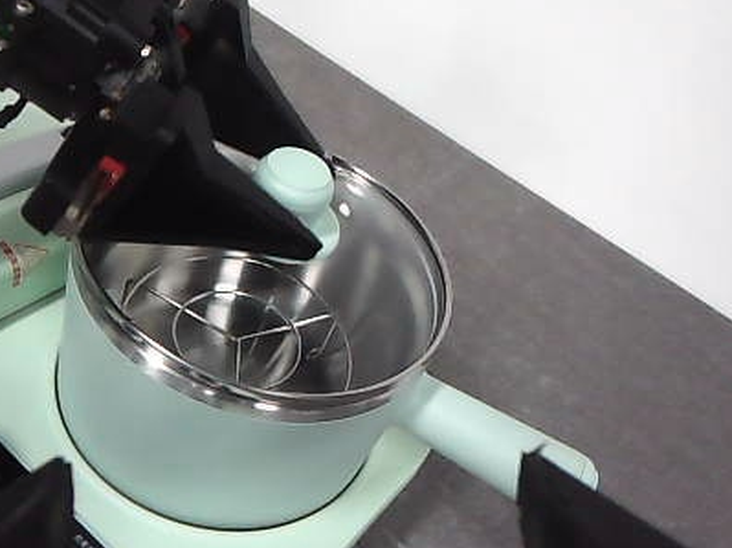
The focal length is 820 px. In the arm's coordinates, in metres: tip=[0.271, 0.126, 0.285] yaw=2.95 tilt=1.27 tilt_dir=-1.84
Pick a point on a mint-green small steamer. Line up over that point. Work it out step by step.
Mint-green small steamer: pixel (188, 437)
Spot straight below the gripper: below the picture
Offset right in the picture ≈ -0.006 m
Offset up in the picture ≈ 0.123 m
Picture right, in the arm's axes = (cos(yaw), sin(yaw)) = (cos(2.95), sin(2.95)) = (-0.982, 0.190)
Picture up, in the arm's axes = (-sin(yaw), cos(yaw)) = (-0.190, -0.982)
Move = offset right × picture right + offset up × picture up = -0.006 × (-0.982, 0.190) + 0.123 × (-0.190, -0.982) = (-0.017, -0.122) m
Goal = tip + move = (0.271, 0.126) + (-0.017, -0.122) = (0.254, 0.004) m
Length of the move = √((-0.017)² + (-0.122)²) = 0.123 m
Lined up before moving (within 0.02 m)? 0.123 ≥ 0.02, so no
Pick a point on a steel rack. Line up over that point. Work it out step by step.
Steel rack: pixel (243, 330)
Spot straight below the gripper: below the picture
Offset right in the picture ≈ 0.016 m
Offset up in the picture ≈ 0.219 m
Picture right, in the arm's axes = (cos(yaw), sin(yaw)) = (cos(2.95), sin(2.95)) = (-0.982, 0.190)
Picture up, in the arm's axes = (-sin(yaw), cos(yaw)) = (-0.190, -0.982)
Move = offset right × picture right + offset up × picture up = 0.016 × (-0.982, 0.190) + 0.219 × (-0.190, -0.982) = (-0.057, -0.212) m
Goal = tip + move = (0.271, 0.126) + (-0.057, -0.212) = (0.214, -0.086) m
Length of the move = √((-0.057)² + (-0.212)²) = 0.220 m
Lined up before moving (within 0.02 m)? 0.220 ≥ 0.02, so no
